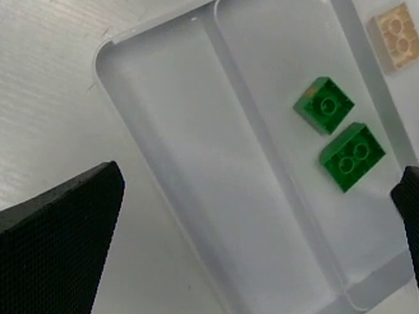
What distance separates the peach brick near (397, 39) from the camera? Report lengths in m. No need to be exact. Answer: 0.37 m
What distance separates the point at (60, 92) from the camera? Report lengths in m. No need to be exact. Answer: 0.35 m
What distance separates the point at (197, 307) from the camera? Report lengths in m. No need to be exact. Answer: 0.40 m
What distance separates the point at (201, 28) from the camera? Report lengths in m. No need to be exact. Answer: 0.36 m
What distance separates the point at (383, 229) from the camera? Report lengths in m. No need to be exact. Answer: 0.42 m
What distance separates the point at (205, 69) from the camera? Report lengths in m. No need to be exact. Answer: 0.37 m
